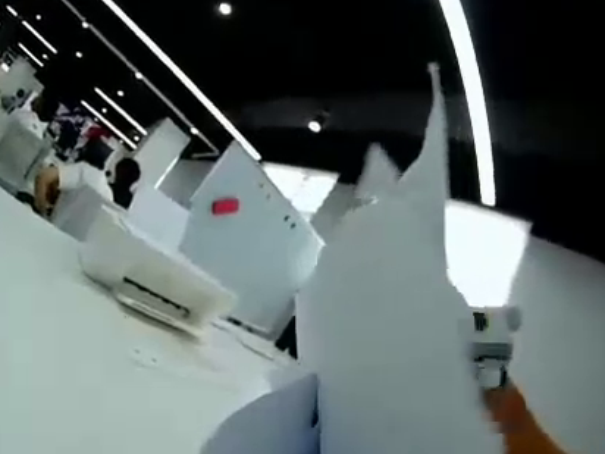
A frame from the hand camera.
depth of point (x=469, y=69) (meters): 1.494
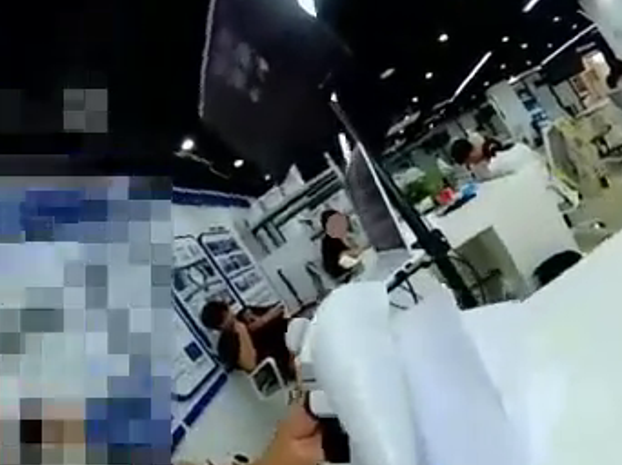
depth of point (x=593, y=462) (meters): 0.251
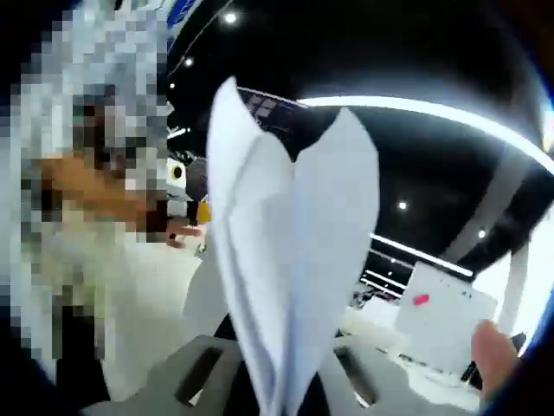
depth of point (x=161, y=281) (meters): 0.297
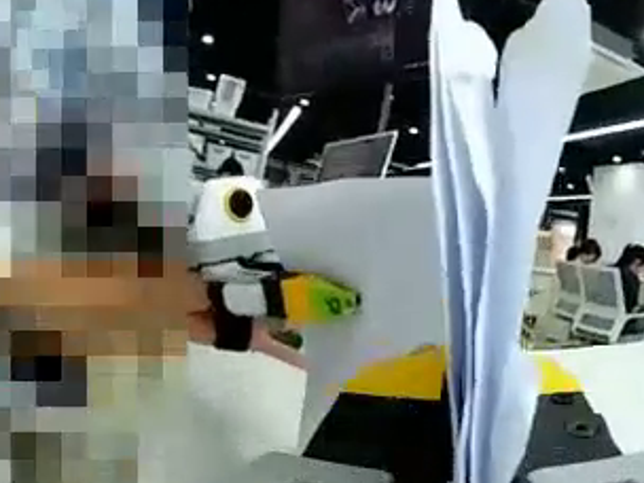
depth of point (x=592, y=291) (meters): 2.884
